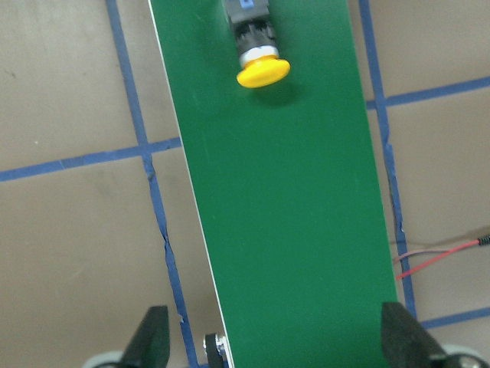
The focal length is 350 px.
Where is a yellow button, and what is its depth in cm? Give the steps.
Position in the image: (262, 72)
Opposite edges: (237, 80), (288, 62)
Span in the image = √((288 - 237)² + (80 - 62)²) = 54 px
Real span ≈ 3.7 cm
Distance from the camera = focal length · real span / span in the image = 350 · 3.7 / 54 = 24.0 cm
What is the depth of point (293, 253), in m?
0.294
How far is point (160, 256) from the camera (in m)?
0.365
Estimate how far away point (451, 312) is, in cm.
37.5
